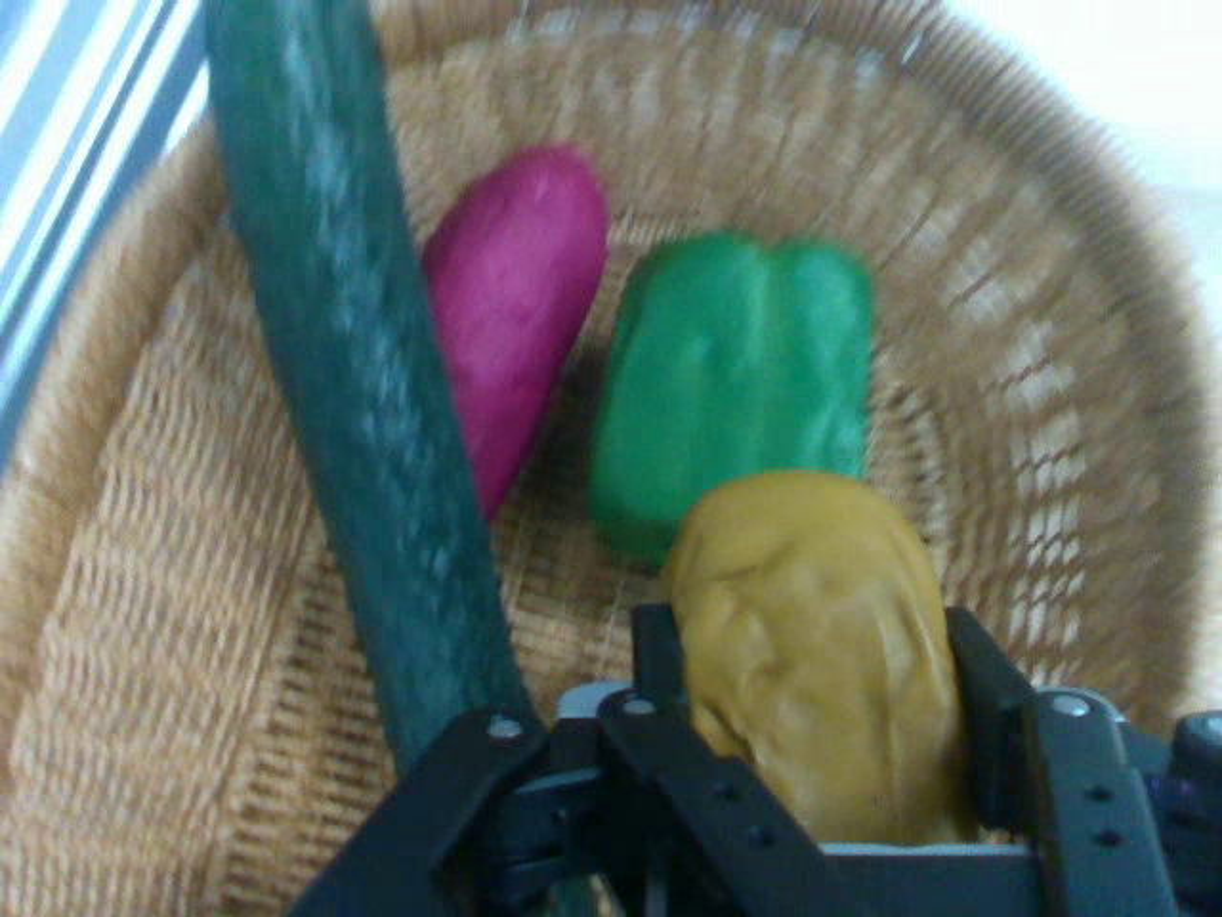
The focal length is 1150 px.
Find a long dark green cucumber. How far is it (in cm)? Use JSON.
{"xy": [354, 402], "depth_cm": 24.9}
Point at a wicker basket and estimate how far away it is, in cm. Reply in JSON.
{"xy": [153, 633], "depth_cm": 30.6}
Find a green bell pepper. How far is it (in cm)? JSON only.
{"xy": [736, 383], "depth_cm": 26.3}
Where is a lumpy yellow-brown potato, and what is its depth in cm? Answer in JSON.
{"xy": [827, 648], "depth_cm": 15.7}
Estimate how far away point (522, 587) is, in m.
0.32
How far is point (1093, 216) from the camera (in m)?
0.27
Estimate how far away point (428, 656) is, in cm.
25.5
